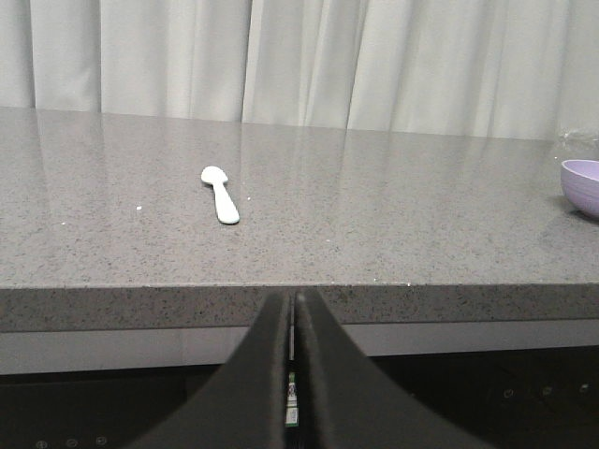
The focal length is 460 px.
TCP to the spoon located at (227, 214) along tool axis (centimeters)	34.2
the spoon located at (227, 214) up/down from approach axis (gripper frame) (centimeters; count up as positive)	-11.4
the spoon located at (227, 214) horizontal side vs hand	left
